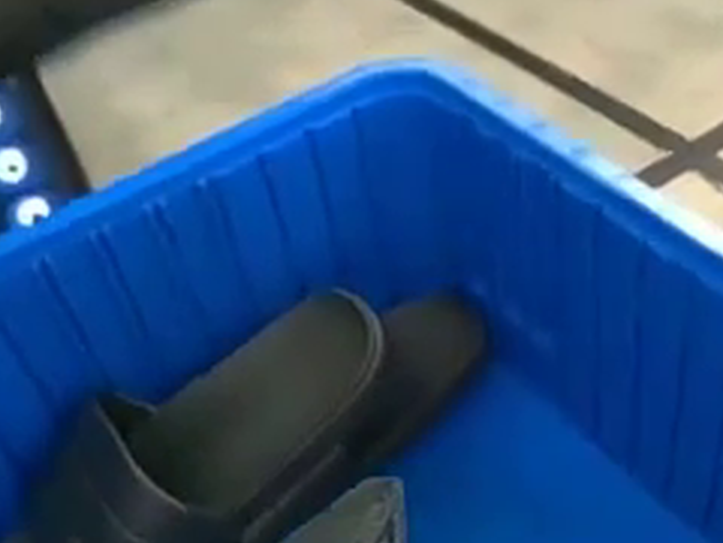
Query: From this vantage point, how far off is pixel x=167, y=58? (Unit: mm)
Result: It's 2916 millimeters away.
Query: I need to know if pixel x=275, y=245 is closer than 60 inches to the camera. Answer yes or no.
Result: yes
